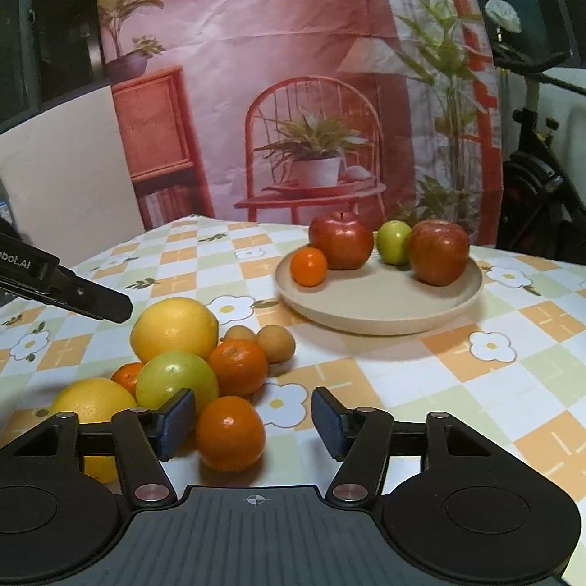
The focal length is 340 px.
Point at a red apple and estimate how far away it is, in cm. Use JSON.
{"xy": [341, 235], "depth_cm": 31.0}
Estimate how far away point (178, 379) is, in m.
0.163
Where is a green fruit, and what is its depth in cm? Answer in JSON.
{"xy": [391, 240], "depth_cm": 31.5}
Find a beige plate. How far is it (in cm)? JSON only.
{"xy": [373, 299], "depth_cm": 28.1}
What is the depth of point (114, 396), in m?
0.165
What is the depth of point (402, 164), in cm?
88.6
